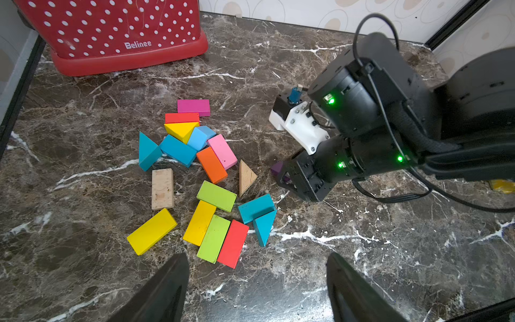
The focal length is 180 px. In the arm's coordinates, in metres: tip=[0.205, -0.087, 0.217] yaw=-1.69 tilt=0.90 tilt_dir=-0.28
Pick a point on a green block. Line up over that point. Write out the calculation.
Green block: pixel (212, 244)
Spot straight below the gripper: (229, 252)
Error right in the image ≈ -0.026 m
Error up in the image ≈ 0.011 m
Image right, in the arm's axes = (cos(yaw), sin(yaw)) = (cos(-1.69), sin(-1.69)) = (-0.119, -0.993)
Image up, in the arm's axes = (-sin(yaw), cos(yaw)) = (0.993, -0.119)
Move = error right × image right + error up × image up = -0.026 × (-0.119, -0.993) + 0.011 × (0.993, -0.119) = (0.014, 0.025) m
New position = tip + move = (0.205, -0.087) + (0.014, 0.025) = (0.219, -0.062) m
Distance to move = √(0.014² + 0.025²) = 0.029 m
Lined up before moving (within 0.02 m)? 0.029 ≥ 0.02, so no
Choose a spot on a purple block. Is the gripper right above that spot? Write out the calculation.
Purple block: pixel (186, 105)
Spot straight below the gripper: (229, 252)
Error right in the image ≈ -0.095 m
Error up in the image ≈ 0.242 m
Image right, in the arm's axes = (cos(yaw), sin(yaw)) = (cos(-1.69), sin(-1.69)) = (-0.119, -0.993)
Image up, in the arm's axes = (-sin(yaw), cos(yaw)) = (0.993, -0.119)
Move = error right × image right + error up × image up = -0.095 × (-0.119, -0.993) + 0.242 × (0.993, -0.119) = (0.252, 0.066) m
New position = tip + move = (0.205, -0.087) + (0.252, 0.066) = (0.457, -0.021) m
Distance to move = √(0.252² + 0.066²) = 0.260 m
Lined up (within 0.02 m)? 0.260 ≥ 0.02, so no
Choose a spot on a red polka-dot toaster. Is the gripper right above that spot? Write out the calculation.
Red polka-dot toaster: pixel (102, 36)
Spot straight below the gripper: (229, 252)
Error right in the image ≈ -0.229 m
Error up in the image ≈ 0.308 m
Image right, in the arm's axes = (cos(yaw), sin(yaw)) = (cos(-1.69), sin(-1.69)) = (-0.119, -0.993)
Image up, in the arm's axes = (-sin(yaw), cos(yaw)) = (0.993, -0.119)
Move = error right × image right + error up × image up = -0.229 × (-0.119, -0.993) + 0.308 × (0.993, -0.119) = (0.333, 0.191) m
New position = tip + move = (0.205, -0.087) + (0.333, 0.191) = (0.538, 0.104) m
Distance to move = √(0.333² + 0.191²) = 0.384 m
Lined up (within 0.02 m)? 0.384 ≥ 0.02, so no
